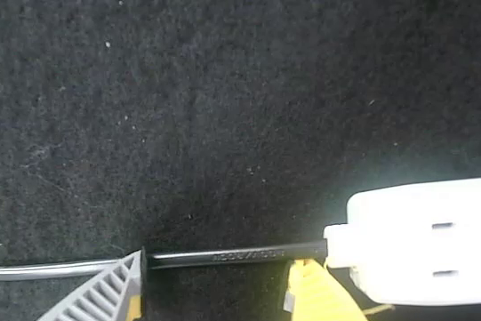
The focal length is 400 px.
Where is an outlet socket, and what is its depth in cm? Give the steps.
Position in the image: (414, 241)
Endpoints: (402, 186), (402, 304)
Span in the image = 304 − 186 = 118 px
Physical span ≈ 2.9 cm
Distance from the camera = focal length × physical span / span in the image = 400 × 2.9 / 118 = 9.8 cm
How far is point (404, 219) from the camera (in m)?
0.095
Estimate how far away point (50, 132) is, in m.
0.119
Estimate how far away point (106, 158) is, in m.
0.119
